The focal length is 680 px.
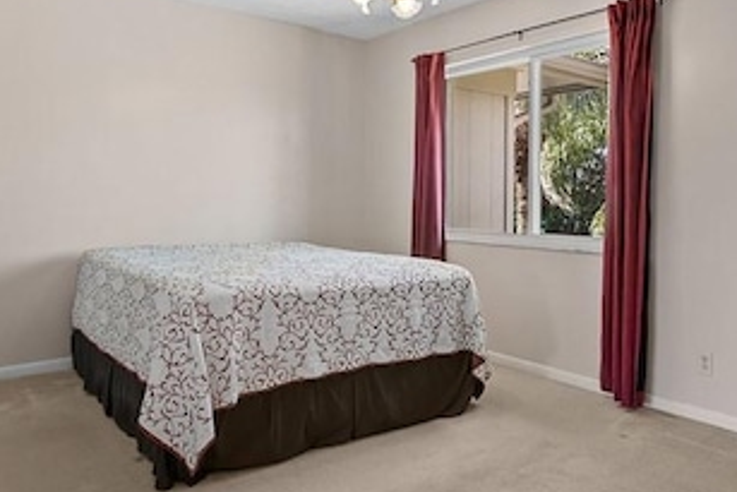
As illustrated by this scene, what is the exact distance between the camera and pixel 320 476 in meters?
2.79

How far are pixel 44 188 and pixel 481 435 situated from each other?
304 cm

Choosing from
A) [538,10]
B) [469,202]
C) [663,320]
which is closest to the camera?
[663,320]

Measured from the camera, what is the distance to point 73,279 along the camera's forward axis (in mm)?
4510

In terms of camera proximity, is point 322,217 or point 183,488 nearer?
point 183,488

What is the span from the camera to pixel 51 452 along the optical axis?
3104mm

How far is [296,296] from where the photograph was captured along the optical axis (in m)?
2.99

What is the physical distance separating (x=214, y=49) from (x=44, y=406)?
2.63m

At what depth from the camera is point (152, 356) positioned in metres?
2.85

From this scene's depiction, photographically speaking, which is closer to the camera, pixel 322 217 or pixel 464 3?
pixel 464 3

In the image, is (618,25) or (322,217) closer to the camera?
(618,25)

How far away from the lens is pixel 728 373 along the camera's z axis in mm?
3153

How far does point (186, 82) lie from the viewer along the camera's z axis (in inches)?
192

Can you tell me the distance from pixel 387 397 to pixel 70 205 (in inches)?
98.2

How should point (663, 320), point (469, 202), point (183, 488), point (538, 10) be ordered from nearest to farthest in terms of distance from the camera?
point (183, 488) < point (663, 320) < point (538, 10) < point (469, 202)

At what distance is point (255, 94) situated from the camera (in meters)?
5.20

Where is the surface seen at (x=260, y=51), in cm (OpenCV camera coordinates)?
(-79, -149, 520)

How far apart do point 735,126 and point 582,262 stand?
121 centimetres

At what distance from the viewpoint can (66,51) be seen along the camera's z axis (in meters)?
4.41

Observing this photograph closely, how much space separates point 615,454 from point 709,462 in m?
0.39

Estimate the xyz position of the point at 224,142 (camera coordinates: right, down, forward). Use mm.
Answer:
(-1022, -770, 5069)

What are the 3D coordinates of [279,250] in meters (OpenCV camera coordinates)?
(-0.54, 0.02, 4.46)

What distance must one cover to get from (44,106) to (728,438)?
4.26 metres
